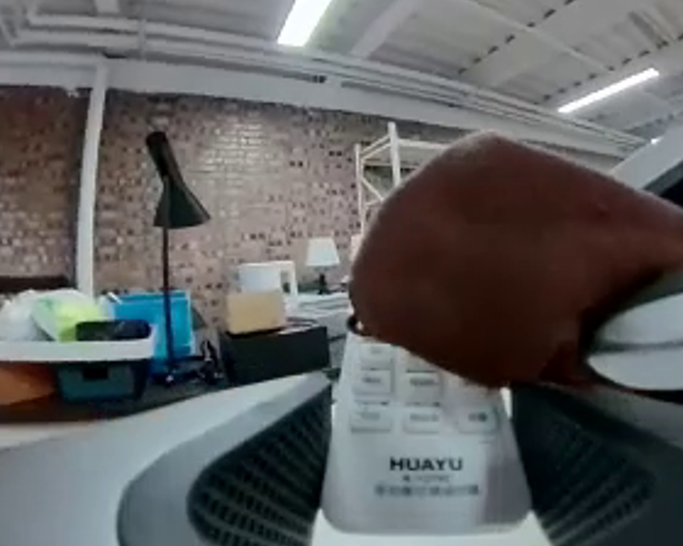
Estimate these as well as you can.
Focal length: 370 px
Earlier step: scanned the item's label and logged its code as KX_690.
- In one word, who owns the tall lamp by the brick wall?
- Unknown
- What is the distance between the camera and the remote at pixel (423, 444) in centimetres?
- About 9 cm
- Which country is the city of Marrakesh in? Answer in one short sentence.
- Marrakesh is in Morocco.
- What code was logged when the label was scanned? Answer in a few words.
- The code KX_690
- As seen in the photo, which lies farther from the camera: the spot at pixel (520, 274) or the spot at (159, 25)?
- The spot at (159, 25)
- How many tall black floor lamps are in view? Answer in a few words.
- Just one lamp
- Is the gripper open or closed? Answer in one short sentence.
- The gripper is partly open, with an object between its jaws.
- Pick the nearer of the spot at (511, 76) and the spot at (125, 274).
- The spot at (125, 274)
